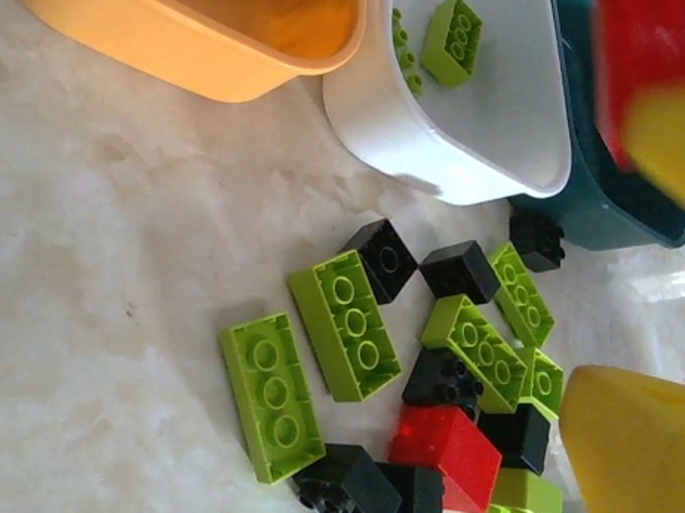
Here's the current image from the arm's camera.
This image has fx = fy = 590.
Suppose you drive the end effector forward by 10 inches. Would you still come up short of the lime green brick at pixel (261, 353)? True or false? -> False
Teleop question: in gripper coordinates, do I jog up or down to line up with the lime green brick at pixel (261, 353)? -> down
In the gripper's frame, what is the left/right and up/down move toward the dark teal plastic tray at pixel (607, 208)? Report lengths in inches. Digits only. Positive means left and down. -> (-8.5, 4.3)
